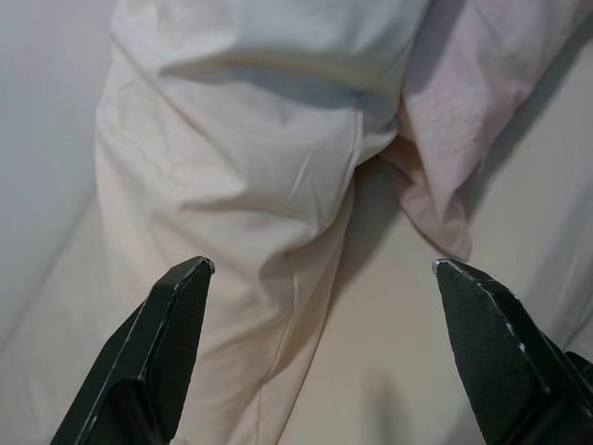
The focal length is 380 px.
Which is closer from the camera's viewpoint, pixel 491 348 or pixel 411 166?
pixel 491 348

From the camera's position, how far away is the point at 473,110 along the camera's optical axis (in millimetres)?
224

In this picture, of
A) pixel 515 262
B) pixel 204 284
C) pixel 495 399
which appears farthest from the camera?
pixel 515 262

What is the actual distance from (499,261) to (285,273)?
152 mm

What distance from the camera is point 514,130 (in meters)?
0.277

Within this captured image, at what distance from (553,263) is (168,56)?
28.0 centimetres

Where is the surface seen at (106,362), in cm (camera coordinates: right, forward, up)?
(-3.5, 6.8, -2.6)

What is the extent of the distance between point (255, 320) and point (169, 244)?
77mm

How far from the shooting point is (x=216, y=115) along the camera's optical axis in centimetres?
21.3

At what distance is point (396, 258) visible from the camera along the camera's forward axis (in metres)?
0.310

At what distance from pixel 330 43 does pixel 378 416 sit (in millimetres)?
252

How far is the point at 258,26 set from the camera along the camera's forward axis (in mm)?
186

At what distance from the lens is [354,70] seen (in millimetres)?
203

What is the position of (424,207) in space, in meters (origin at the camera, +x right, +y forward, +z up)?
(0.095, 0.287, 0.011)

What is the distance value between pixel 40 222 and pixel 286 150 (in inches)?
33.40

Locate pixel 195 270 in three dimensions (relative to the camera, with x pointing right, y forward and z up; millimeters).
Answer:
(-27, 100, -13)

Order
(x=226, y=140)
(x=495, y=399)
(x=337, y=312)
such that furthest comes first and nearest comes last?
(x=337, y=312), (x=226, y=140), (x=495, y=399)

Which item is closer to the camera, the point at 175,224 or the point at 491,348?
the point at 491,348

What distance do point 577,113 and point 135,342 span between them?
31.1cm

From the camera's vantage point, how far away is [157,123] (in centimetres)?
24.6

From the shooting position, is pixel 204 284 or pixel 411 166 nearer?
pixel 204 284

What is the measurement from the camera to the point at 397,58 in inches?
8.07

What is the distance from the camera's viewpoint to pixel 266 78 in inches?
8.01
